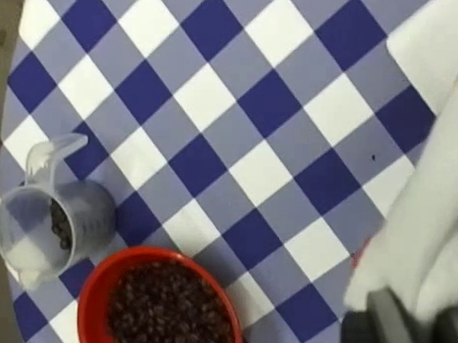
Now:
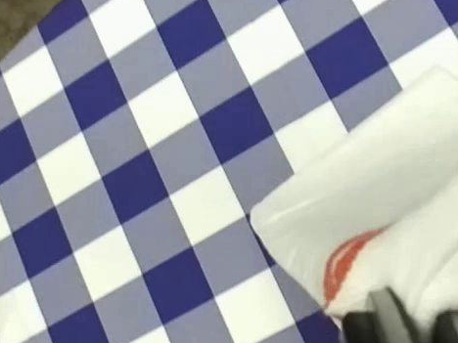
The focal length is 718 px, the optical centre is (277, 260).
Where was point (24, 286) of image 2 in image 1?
[139, 132]
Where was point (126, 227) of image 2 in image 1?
[213, 63]
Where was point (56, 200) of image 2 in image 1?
[145, 53]
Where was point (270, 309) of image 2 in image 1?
[353, 109]
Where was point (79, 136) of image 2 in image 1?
out of view
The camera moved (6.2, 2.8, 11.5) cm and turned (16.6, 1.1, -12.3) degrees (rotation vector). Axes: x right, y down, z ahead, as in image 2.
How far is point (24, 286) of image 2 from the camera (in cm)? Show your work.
Match in image 1: (139, 132)
Lens distortion: small
With the camera's turn undone = (139, 132) rotated by (-16.6, -1.1, 12.3) degrees = (135, 312)
Disparity in x = 135 - 24 = 111 px
Pixels from centre = 135 - 277 = -142 px
Depth = (focal length × move right - pixels from centre × move ahead) / disparity = (718 × 6.2 - (-142) × 11.5) / 111 = (4451.6 - (-1633)) / 111 = 6084.6 / 111 = 54.8 cm
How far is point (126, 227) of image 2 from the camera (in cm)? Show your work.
Match in image 1: (213, 63)
Lens distortion: small
With the camera's turn undone = (213, 63) rotated by (-16.6, -1.1, 12.3) degrees = (222, 264)
Disparity in x = 222 - 126 = 96 px
Pixels from centre = 222 - 277 = -55 px
Depth = (focal length × move right - pixels from centre × move ahead) / disparity = (718 × 6.2 - (-55) × 11.5) / 96 = (4451.6 - (-632.5)) / 96 = 5084.1 / 96 = 53.0 cm
